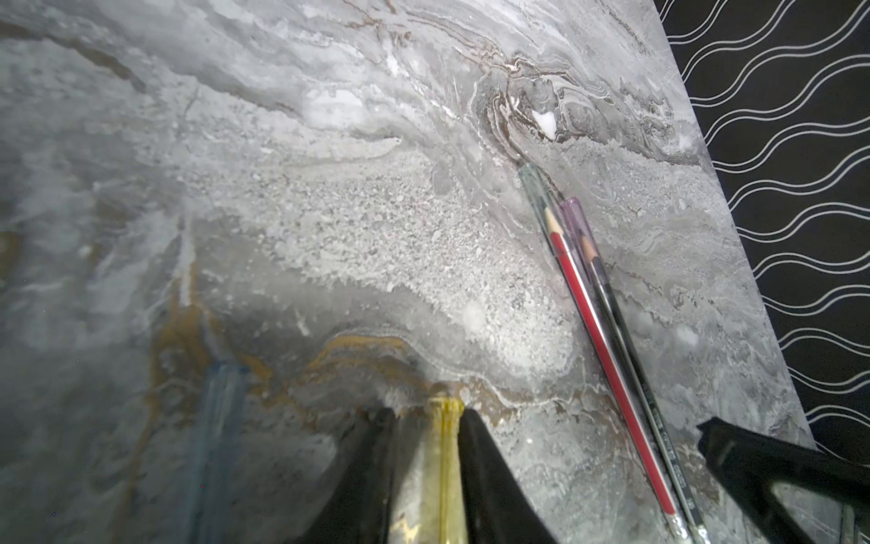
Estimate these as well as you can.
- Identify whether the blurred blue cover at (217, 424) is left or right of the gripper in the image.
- left
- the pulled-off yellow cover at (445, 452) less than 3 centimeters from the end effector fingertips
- yes
